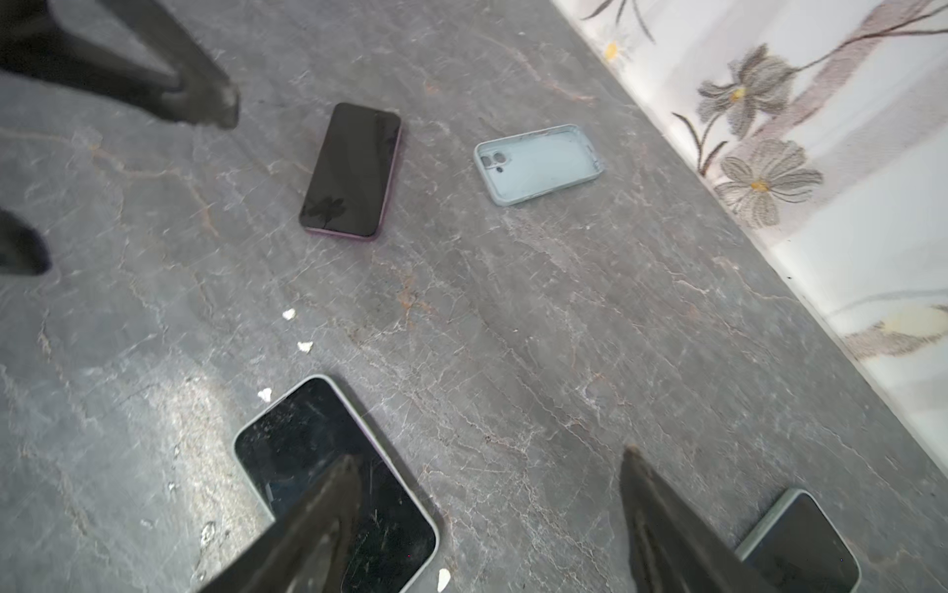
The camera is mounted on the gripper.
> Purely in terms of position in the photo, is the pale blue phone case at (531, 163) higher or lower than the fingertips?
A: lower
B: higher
B
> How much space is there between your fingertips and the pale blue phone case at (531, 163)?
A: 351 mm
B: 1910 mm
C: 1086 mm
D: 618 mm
A
